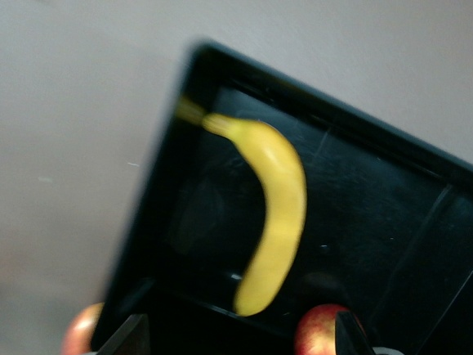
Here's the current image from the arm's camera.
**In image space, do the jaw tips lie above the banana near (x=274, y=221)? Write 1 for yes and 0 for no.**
0.

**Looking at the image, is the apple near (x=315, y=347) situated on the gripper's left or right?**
Looks like right.

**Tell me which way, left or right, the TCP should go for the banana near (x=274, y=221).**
It's right for the banana near (x=274, y=221).

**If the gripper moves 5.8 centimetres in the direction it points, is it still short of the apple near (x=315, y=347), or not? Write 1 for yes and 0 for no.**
1

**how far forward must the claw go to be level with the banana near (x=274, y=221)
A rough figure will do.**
5 inches.

